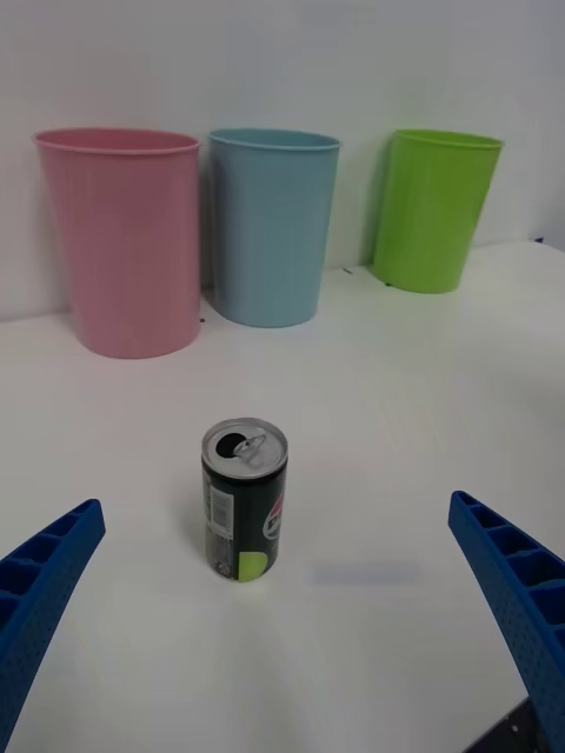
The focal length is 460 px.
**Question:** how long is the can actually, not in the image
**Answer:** 112 mm

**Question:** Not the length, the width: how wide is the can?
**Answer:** 48 mm

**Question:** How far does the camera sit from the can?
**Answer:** 267 mm

